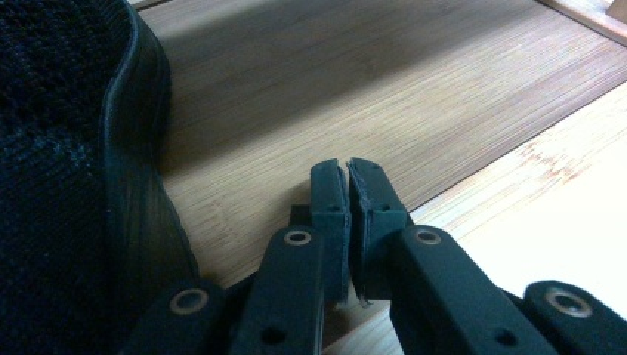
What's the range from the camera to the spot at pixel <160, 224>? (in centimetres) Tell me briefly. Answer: 9.0 cm.
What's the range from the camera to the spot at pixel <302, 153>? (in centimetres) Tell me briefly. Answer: 13.0 cm.
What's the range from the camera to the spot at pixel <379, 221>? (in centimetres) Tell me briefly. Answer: 7.4 cm.
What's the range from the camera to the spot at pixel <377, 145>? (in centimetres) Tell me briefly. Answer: 13.0 cm.
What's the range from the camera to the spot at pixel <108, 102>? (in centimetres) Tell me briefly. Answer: 8.6 cm.
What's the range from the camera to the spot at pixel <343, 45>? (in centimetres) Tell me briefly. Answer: 16.5 cm.
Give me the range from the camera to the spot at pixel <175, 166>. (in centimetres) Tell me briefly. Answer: Roughly 13.0 cm from the viewpoint.
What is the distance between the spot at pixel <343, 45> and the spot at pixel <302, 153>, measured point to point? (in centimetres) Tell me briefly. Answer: Just about 7.1 cm.
